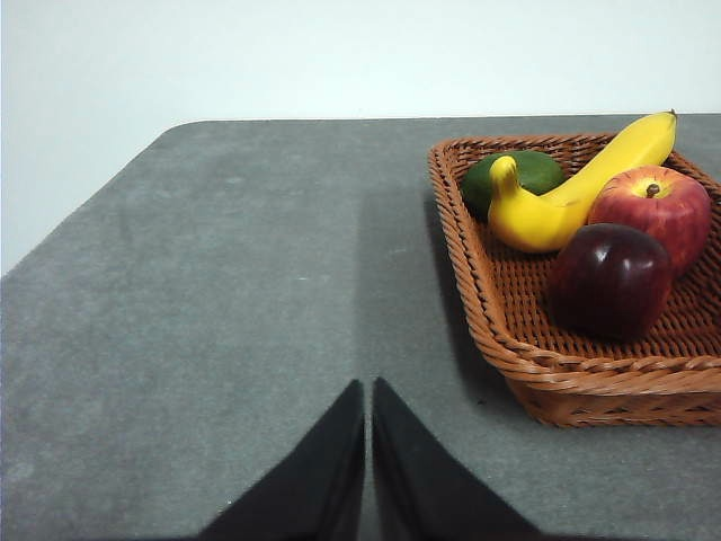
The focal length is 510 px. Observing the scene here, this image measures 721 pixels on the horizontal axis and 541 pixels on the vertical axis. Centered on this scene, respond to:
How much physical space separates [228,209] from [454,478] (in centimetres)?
43.3

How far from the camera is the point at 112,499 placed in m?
0.230

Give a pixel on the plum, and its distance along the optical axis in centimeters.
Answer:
(608, 281), 26.6 centimeters

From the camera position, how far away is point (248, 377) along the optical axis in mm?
293

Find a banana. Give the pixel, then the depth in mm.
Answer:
(575, 186), 370 mm

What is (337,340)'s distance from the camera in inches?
12.52

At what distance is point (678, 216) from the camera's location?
0.984ft

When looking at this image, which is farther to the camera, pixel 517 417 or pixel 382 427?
pixel 517 417

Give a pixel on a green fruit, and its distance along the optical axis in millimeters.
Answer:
(537,170), 396 millimeters

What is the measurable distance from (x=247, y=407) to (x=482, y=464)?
4.89 inches

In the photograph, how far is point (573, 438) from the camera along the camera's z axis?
0.833 feet

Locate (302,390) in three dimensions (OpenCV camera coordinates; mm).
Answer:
(-37, 66, 284)

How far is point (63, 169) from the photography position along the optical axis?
2.415 ft

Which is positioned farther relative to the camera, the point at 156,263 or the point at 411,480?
the point at 156,263

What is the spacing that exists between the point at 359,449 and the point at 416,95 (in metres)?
0.653

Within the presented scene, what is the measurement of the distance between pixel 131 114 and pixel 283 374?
0.560 metres

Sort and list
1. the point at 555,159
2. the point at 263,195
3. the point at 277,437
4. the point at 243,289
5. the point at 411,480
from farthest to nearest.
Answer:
the point at 263,195
the point at 555,159
the point at 243,289
the point at 277,437
the point at 411,480

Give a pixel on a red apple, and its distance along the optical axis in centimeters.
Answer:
(652, 210), 30.4 centimeters

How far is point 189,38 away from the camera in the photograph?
653mm

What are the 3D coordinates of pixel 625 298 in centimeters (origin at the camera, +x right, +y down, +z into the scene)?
(13.2, 1.4, 26.5)

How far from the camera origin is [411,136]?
648mm
